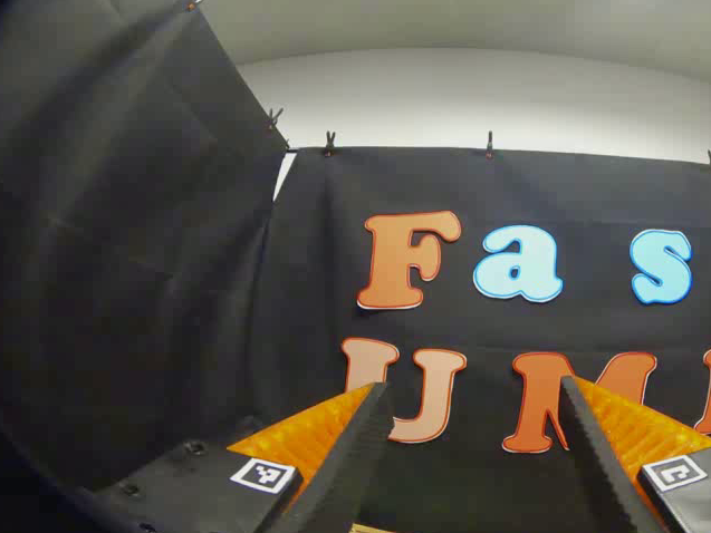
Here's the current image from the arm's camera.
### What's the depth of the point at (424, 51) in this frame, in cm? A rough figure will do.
195 centimetres.

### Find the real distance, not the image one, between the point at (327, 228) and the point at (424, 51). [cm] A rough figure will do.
182 centimetres.

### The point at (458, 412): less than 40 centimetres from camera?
Nope.

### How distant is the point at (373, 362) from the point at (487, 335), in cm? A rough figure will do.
28 centimetres.

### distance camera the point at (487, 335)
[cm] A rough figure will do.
74 centimetres.

